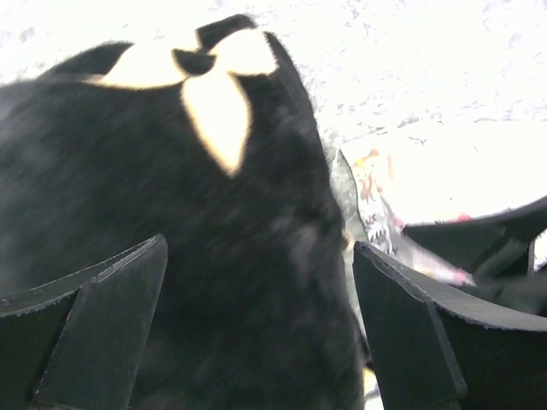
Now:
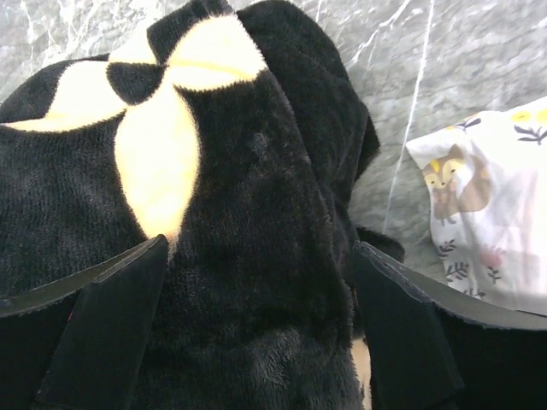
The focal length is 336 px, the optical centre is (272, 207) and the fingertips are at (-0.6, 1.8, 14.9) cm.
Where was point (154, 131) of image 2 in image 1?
[212, 95]
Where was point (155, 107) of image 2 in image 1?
[212, 80]
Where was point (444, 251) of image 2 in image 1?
[368, 224]
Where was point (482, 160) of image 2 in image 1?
[391, 156]
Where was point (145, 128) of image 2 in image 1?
[208, 92]
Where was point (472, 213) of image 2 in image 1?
[387, 192]
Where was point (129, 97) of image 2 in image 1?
[187, 72]
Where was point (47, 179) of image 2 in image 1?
[138, 117]
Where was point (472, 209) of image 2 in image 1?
[387, 190]
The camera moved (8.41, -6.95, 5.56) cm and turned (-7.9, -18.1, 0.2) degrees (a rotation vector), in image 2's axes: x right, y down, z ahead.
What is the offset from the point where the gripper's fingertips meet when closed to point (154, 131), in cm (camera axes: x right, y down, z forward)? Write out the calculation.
In image 1: (212, 95)
Lens distortion: small
With the camera's turn undone = (212, 95) rotated by (7.9, 18.1, -0.2) degrees = (318, 41)
Disparity in x = 318 - 154 = 164 px
Pixels from centre = 318 - 272 = 46 px
Depth = (focal length · move right - pixels from centre · move ahead) / disparity = (336 · 8.41 - 46 · 5.56) / 164 = (2825.76 - 255.76) / 164 = 2570 / 164 = 15.7 cm
Right of the camera = (x - centre x) · depth / focal length = (154 - 272) · 15.7 / 336 = -5.5 cm
Down from the camera = (y - centre y) · depth / focal length = (131 - 207) · 15.7 / 336 = -3.6 cm
Offset = (right, down, depth) - fingertips = (-5.5, -3.6, 15.7) - (-0.6, 1.8, 14.9) = (-4.9, -5.4, 0.8) cm
If I closed now, would that point be between the fingertips? no
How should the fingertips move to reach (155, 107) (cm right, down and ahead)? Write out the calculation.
In image 1: (212, 80)
Lens distortion: small
With the camera's turn undone = (212, 80) rotated by (7.9, 18.1, -0.2) degrees = (318, 25)
Disparity in x = 318 - 155 = 163 px
Pixels from centre = 318 - 272 = 46 px
Depth = (focal length · move right - pixels from centre · move ahead) / disparity = (336 · 8.41 - 46 · 5.56) / 163 = (2825.76 - 255.76) / 163 = 2570 / 163 = 15.8 cm
Right of the camera = (x - centre x) · depth / focal length = (155 - 272) · 15.8 / 336 = -5.5 cm
Down from the camera = (y - centre y) · depth / focal length = (107 - 207) · 15.8 / 336 = -4.7 cm
Offset = (right, down, depth) - fingertips = (-5.5, -4.7, 15.8) - (-0.6, 1.8, 14.9) = (-4.9, -6.5, 0.9) cm
If I closed now, would that point be between the fingertips? no
